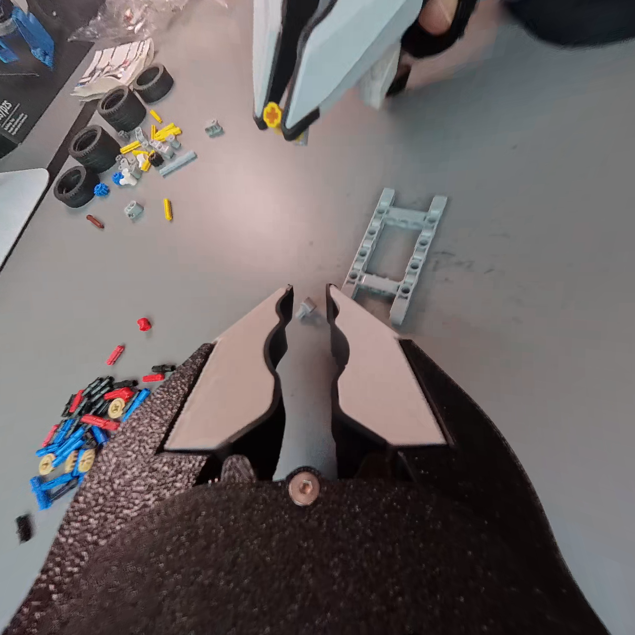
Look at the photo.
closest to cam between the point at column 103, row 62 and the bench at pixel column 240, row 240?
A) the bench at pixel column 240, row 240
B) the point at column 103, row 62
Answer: A) the bench at pixel column 240, row 240
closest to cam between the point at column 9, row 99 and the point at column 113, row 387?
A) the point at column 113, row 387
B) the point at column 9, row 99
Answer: A) the point at column 113, row 387
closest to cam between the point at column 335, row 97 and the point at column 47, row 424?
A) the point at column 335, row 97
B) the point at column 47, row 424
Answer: A) the point at column 335, row 97
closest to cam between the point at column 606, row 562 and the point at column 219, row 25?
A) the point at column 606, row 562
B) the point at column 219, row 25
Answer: A) the point at column 606, row 562
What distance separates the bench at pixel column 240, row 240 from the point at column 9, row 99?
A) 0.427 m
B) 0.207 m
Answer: A) 0.427 m
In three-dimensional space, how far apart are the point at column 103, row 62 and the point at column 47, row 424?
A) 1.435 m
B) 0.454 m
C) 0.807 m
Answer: B) 0.454 m
